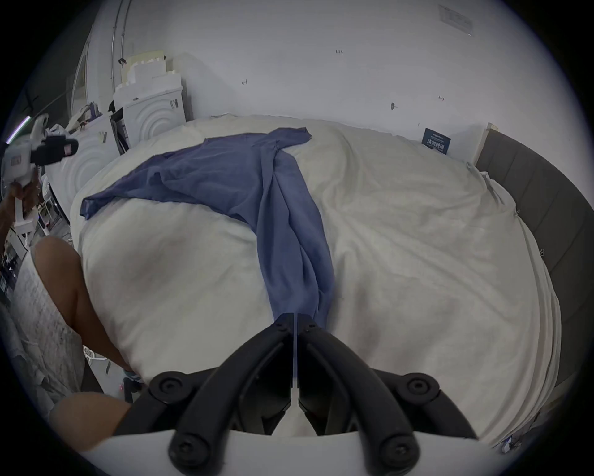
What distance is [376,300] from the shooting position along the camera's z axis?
164 millimetres

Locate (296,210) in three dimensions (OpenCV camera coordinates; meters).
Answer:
(-0.001, -0.036, 0.229)

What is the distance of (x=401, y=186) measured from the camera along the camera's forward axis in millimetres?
323

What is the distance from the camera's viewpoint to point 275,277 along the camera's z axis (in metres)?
0.172

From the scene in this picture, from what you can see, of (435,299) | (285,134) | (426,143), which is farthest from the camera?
(426,143)

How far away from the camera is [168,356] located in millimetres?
119

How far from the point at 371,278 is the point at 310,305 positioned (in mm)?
81

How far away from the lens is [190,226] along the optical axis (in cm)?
23.7

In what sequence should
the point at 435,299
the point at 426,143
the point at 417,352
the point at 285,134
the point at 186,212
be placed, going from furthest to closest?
the point at 426,143 > the point at 285,134 > the point at 186,212 > the point at 435,299 > the point at 417,352

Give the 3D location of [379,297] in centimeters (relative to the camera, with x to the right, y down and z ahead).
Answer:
(8.8, 6.2, 16.7)

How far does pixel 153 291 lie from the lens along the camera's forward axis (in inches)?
6.33

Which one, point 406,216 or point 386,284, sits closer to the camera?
point 386,284

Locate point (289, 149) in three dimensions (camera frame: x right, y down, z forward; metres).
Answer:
(-0.019, -0.235, 0.430)

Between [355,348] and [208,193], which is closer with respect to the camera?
[355,348]

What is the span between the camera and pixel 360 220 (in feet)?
0.811

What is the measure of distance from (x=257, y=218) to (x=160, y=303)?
165mm

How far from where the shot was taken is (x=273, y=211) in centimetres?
23.0

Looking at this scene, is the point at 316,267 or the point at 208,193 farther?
the point at 208,193

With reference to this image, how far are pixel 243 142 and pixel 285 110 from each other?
2.478 ft

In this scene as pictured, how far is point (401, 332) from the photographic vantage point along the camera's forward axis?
5.47 inches

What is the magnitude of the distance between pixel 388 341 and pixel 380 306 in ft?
0.122

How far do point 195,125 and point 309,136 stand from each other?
0.839m

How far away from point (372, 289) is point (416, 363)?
0.094 metres
